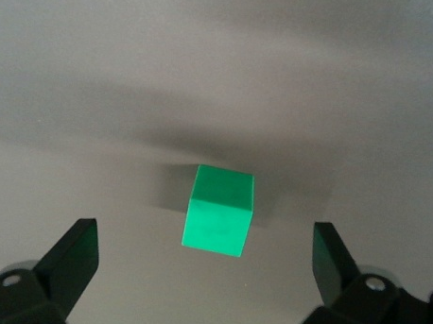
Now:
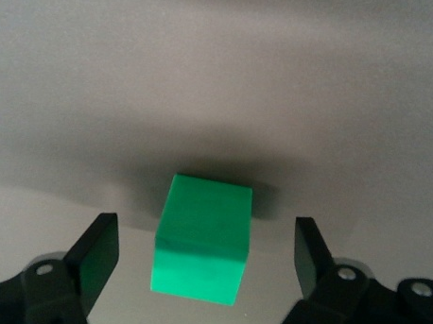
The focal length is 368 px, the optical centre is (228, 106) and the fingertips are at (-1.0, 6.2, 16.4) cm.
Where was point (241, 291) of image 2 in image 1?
[246, 247]
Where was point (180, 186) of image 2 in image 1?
[203, 172]
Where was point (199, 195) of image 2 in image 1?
[218, 177]
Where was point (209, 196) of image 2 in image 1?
[225, 178]
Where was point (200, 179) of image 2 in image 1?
[217, 168]
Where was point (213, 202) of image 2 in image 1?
[228, 182]
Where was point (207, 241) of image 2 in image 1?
[226, 203]
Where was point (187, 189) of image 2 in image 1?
[209, 174]
